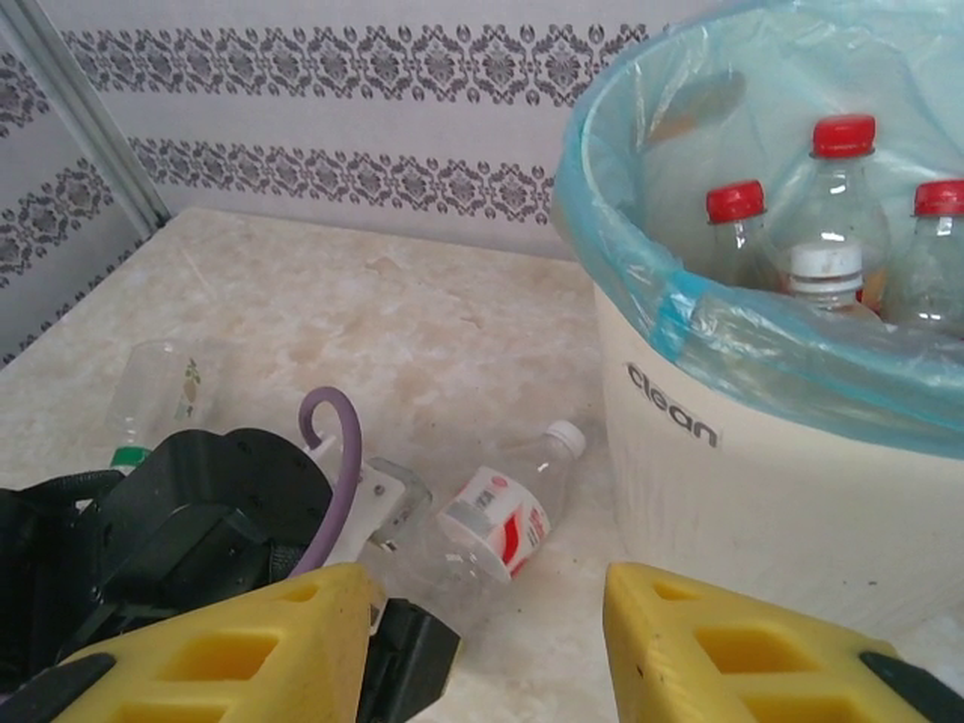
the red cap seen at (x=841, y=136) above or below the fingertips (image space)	above
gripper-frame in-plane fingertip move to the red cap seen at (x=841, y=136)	right by 197 millimetres / up by 47 millimetres
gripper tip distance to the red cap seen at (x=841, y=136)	342 millimetres
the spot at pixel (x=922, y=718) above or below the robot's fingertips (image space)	below
